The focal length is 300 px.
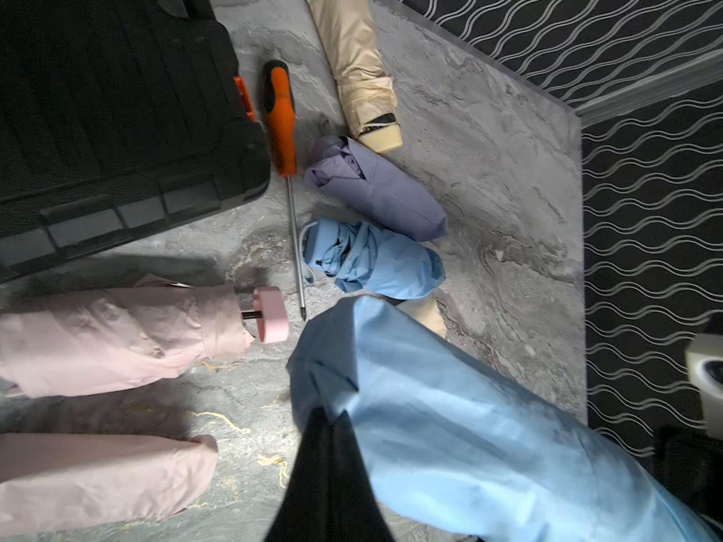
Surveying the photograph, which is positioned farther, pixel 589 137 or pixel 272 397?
pixel 589 137

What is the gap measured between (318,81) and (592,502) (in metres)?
0.402

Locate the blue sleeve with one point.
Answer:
(446, 423)

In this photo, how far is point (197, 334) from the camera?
0.737 ft

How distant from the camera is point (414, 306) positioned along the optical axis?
38.2 centimetres

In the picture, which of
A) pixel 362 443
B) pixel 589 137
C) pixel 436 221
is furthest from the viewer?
pixel 589 137

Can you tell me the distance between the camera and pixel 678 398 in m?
0.628

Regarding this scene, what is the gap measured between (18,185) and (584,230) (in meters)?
0.940

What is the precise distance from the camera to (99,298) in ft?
0.660

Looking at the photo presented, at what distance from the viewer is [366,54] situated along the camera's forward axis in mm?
326

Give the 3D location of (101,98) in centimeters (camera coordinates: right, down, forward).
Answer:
(-16.9, -10.5, 17.6)

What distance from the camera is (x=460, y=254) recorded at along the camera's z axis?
1.601 ft

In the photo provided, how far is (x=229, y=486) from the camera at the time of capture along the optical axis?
29.4 cm

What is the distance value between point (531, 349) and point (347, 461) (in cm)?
61.1

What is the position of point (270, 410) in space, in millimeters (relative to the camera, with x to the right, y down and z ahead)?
(-97, 137, 317)

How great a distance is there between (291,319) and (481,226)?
0.351m

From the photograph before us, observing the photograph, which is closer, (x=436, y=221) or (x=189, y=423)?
(x=189, y=423)

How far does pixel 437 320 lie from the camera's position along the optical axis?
0.391 metres
